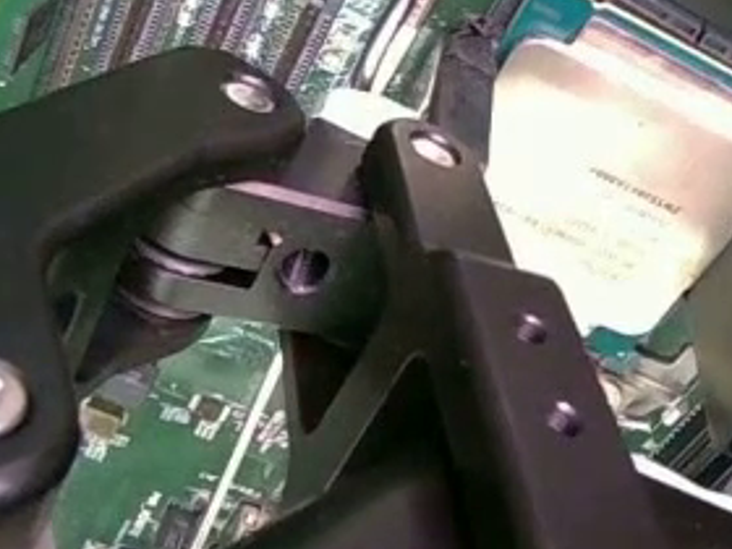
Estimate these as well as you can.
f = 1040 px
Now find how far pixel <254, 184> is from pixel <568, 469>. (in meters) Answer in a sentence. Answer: The distance separating pixel <568, 469> and pixel <254, 184> is roughly 0.046 meters.
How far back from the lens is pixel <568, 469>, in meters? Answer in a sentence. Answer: Seen from the camera, pixel <568, 469> lies at a depth of 0.072 meters.
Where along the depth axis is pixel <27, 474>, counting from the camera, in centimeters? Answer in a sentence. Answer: Looking through the camera, pixel <27, 474> is about 6.5 centimeters away.
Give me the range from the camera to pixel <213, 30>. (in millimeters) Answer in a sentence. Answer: The estimated depth of pixel <213, 30> from the camera is 147 millimeters.
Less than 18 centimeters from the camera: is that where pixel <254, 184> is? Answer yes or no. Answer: yes
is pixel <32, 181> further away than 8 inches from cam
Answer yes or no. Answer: no
